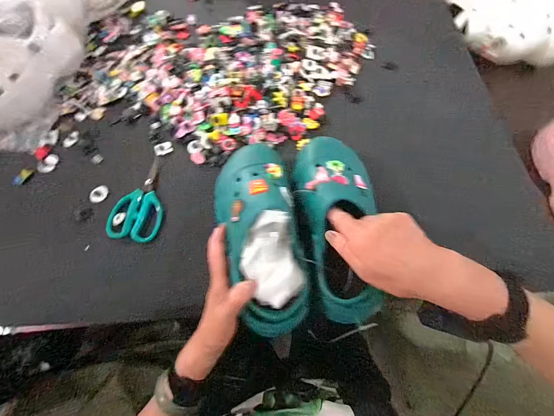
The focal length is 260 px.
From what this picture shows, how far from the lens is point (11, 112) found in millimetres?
451

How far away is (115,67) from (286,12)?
39.3 cm

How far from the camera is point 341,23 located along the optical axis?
60.0 cm

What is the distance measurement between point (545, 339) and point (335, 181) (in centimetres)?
26.8

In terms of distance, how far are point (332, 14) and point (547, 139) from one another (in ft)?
1.832

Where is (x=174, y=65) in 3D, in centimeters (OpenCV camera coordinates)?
(-20.8, -29.1, 53.2)

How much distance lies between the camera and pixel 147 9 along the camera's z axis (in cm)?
60.9

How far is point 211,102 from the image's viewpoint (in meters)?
0.489

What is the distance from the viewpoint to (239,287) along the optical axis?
11.68 inches

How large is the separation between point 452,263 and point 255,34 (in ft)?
1.922

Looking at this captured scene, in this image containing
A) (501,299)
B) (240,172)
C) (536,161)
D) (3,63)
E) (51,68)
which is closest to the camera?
(501,299)

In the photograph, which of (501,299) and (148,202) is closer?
(501,299)

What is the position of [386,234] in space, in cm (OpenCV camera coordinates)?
(11.1, 2.6, 26.4)

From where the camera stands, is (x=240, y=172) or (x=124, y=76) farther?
(x=124, y=76)

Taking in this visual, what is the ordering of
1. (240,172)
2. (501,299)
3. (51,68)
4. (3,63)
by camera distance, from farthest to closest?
(51,68), (3,63), (240,172), (501,299)

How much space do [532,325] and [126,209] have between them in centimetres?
55.4

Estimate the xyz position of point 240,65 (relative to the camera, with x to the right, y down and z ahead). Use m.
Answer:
(-0.074, -0.285, 0.524)

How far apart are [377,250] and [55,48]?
0.660 meters

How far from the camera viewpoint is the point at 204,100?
0.495m

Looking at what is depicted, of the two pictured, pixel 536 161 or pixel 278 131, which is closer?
pixel 278 131

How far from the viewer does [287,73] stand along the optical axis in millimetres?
536

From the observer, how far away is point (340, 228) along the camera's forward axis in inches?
11.64

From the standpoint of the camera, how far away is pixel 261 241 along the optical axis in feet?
0.983
